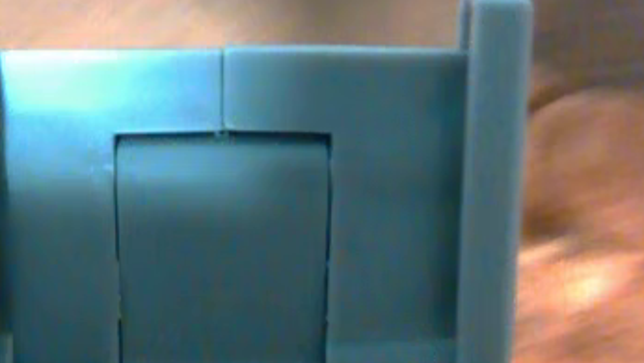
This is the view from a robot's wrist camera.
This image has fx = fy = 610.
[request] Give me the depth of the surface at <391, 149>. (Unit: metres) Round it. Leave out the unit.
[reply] 0.07
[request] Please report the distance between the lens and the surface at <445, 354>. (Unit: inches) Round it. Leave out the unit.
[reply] 3
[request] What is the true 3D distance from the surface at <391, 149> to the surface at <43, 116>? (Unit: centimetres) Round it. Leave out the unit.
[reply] 4
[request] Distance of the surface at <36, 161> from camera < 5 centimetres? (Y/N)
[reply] N
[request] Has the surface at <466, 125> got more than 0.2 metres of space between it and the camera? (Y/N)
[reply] N
